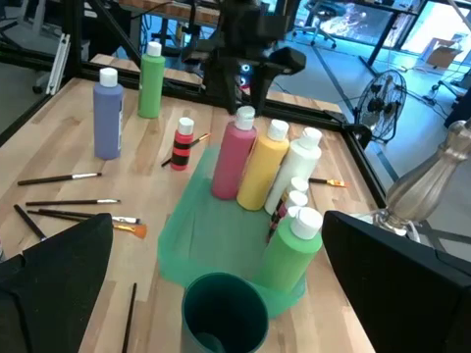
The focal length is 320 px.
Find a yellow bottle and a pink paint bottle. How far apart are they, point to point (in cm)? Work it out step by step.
Yellow bottle: at (270, 147), depth ≈ 47.2 cm
Pink paint bottle: at (239, 135), depth ≈ 47.6 cm
Gap in the image plane ≈ 4.8 cm
Depth gap = 47.6 - 47.2 = 0.4 cm
Total distance = √(gap in the image plane² + depth gap²) = √(4.8² + 0.4²) = 4.8 cm
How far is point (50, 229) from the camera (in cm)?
45.2
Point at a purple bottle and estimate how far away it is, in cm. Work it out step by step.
Location: (109, 89)
Opposite edges: (93, 113), (122, 113)
Apparent size = 122 - 93 = 29 px
True size ≈ 4.7 cm
Distance = focal length · true size / apparent size = 320 · 4.7 / 29 = 51.9 cm
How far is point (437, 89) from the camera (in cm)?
399.0
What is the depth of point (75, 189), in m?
0.521
